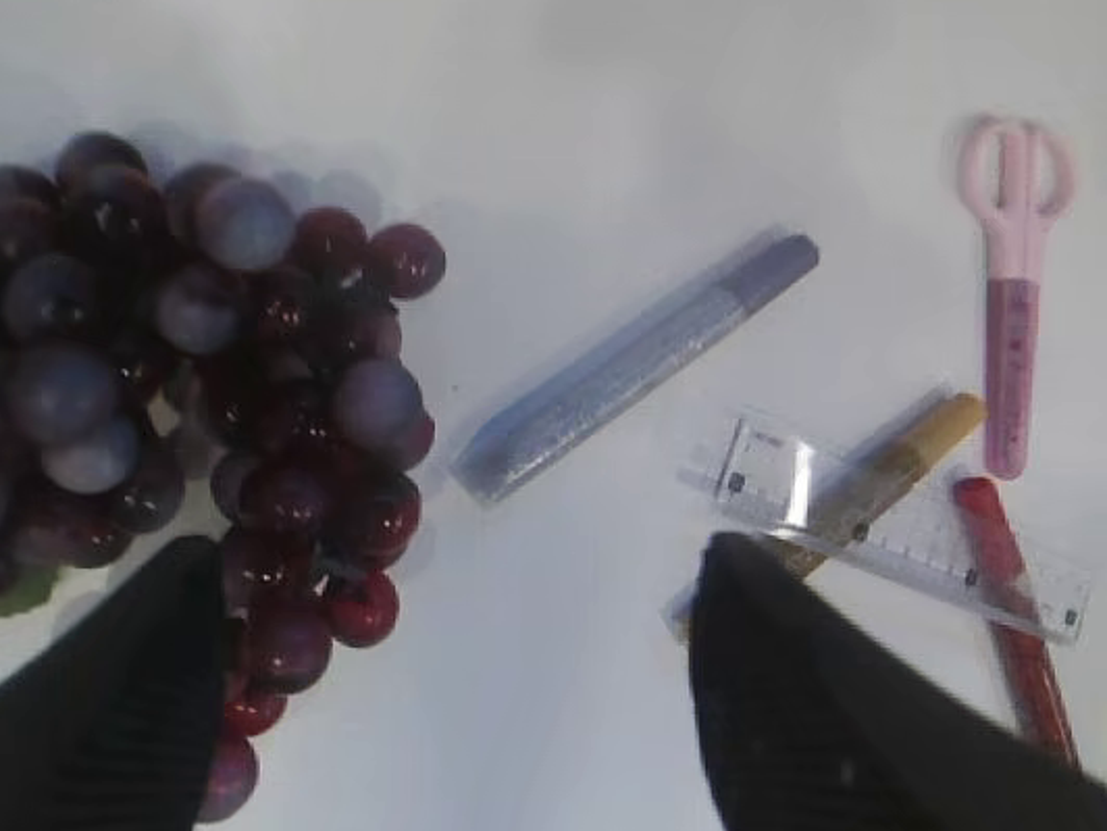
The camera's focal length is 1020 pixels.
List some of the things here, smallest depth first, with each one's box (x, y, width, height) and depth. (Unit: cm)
- blue marker: [452, 235, 368, 269]; 27.7 cm
- clear plastic ruler: [683, 412, 409, 232]; 29.8 cm
- brown pen: [766, 394, 220, 185]; 31.5 cm
- red pen: [953, 477, 127, 292]; 35.1 cm
- pink scissors: [959, 119, 117, 360]; 35.2 cm

